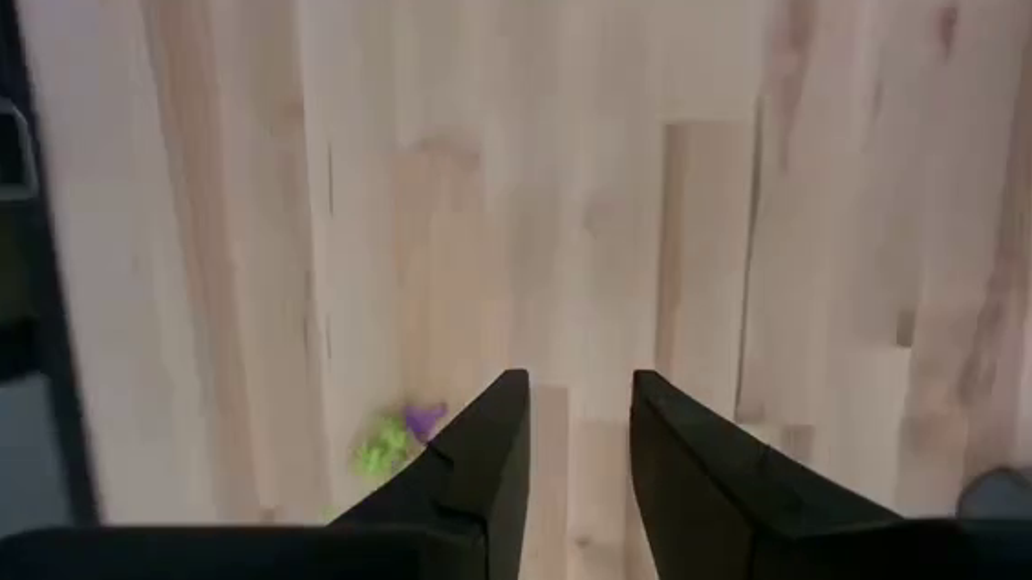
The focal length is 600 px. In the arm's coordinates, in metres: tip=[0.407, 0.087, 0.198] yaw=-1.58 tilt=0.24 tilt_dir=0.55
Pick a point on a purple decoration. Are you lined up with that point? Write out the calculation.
Purple decoration: pixel (421, 416)
Where the gripper would land: (605, 282)
Error right in the image ≈ -0.097 m
Error up in the image ≈ -0.075 m
Image right, in the arm's axes = (cos(yaw), sin(yaw)) = (cos(-1.58), sin(-1.58)) = (-0.009, -1.000)
Image up, in the arm's axes = (-sin(yaw), cos(yaw)) = (1.000, -0.009)
Move = error right × image right + error up × image up = -0.097 × (-0.009, -1.000) + (-0.075) × (1.000, -0.009) = (-0.074, 0.098) m
Target = tip + move = (0.407, 0.087) + (-0.074, 0.098) = (0.333, 0.185) m
Length of the move = √((-0.074)² + 0.098²) = 0.123 m
Lined up (within 0.02 m)? 0.123 ≥ 0.02, so no
